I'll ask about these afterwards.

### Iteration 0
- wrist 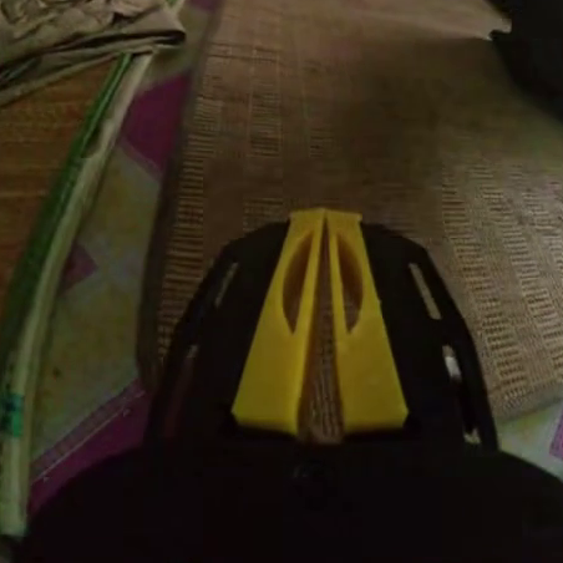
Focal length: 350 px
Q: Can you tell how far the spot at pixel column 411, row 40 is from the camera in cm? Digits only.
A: 54.6
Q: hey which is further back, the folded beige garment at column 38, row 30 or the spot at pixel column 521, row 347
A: folded beige garment at column 38, row 30
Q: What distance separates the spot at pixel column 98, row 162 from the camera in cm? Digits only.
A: 32.7

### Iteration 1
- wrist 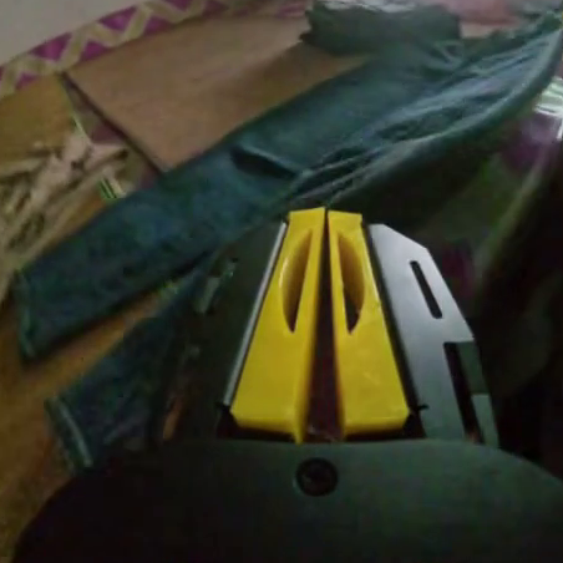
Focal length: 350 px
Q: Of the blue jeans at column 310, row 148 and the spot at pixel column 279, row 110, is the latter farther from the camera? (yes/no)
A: yes
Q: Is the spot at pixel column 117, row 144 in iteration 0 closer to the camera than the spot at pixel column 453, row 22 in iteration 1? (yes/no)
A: yes
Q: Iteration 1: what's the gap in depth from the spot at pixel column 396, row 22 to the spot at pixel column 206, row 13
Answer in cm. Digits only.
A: 94.3
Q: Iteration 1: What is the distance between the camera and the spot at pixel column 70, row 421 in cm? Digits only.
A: 31.6
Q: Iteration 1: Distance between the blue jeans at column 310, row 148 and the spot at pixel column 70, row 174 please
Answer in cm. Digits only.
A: 44.1
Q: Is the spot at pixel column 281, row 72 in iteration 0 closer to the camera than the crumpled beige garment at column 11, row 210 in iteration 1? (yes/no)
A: yes
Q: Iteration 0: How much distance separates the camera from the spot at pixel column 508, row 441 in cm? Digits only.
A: 25.0
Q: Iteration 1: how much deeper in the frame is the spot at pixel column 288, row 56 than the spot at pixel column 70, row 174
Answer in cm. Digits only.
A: 35.1
